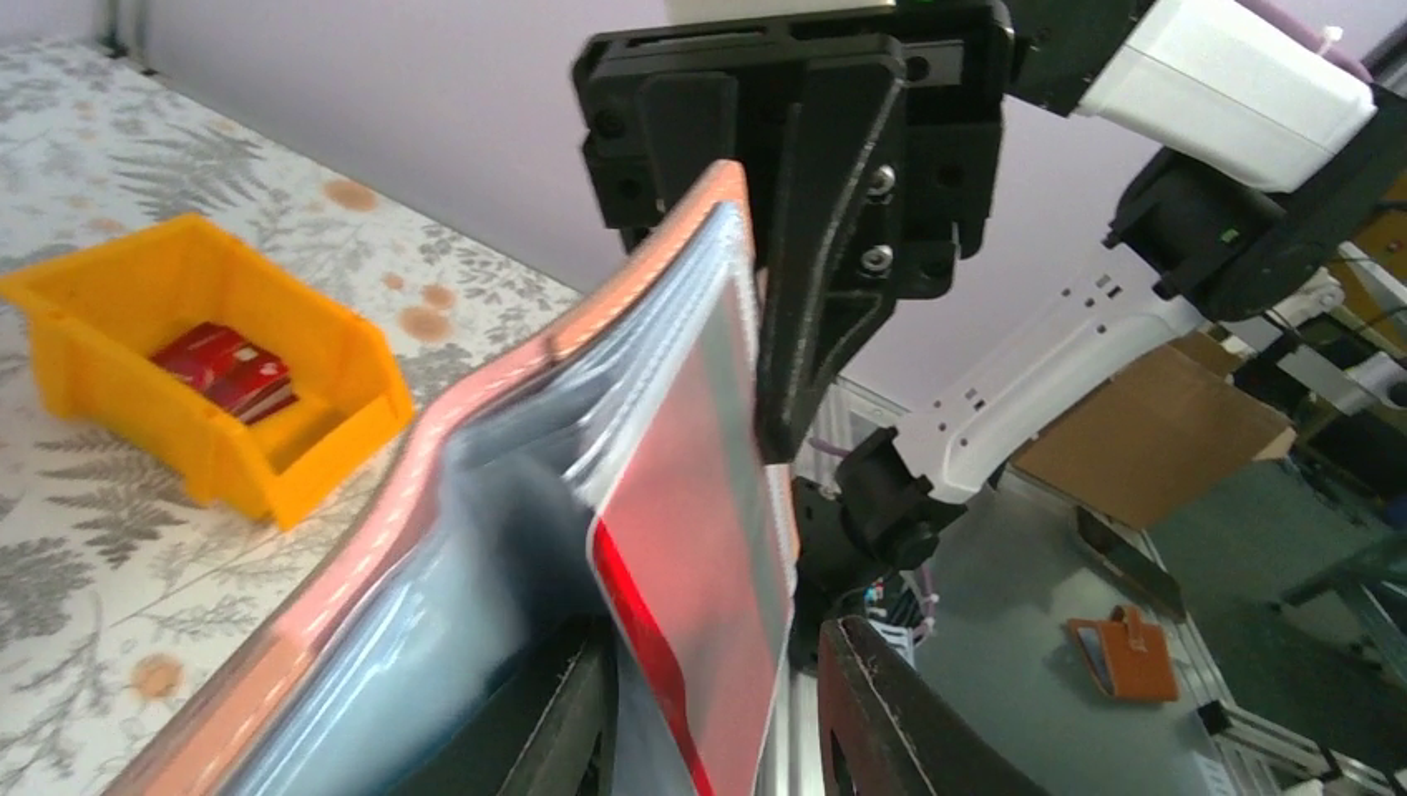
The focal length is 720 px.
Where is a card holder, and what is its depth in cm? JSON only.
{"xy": [1120, 642], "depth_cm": 70.1}
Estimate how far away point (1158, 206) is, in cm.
41.3
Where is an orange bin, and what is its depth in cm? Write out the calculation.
Position in the image: (110, 299)
Opposite edges: (144, 449), (261, 256)
Size in pixels = sqrt((261 - 144)^2 + (449 - 256)^2) = 226 px
Physical size: about 13.2 cm
Depth = focal length * physical size / size in pixels = 720 * 13.2 / 226 = 42.1 cm
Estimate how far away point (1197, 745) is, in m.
0.697
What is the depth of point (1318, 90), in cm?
30.7
